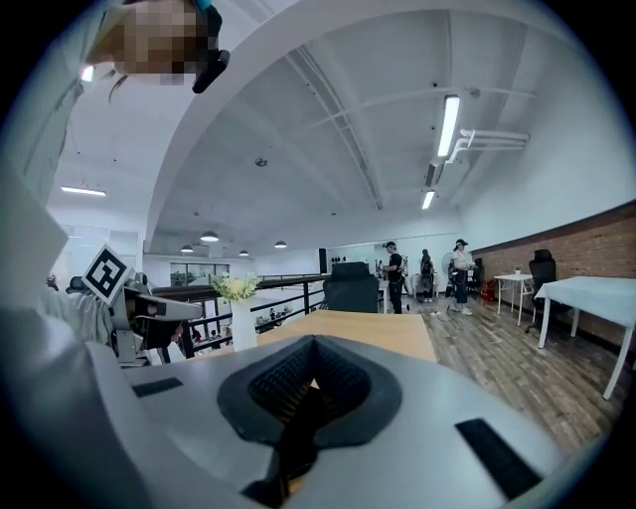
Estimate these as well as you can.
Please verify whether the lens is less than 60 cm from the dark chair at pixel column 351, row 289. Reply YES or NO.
NO
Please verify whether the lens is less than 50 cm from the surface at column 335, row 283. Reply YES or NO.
NO
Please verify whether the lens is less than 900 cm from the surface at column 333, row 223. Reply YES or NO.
YES
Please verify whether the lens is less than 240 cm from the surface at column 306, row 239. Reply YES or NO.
NO
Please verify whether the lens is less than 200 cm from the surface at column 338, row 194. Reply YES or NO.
NO
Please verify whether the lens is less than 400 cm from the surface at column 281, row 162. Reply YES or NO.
YES
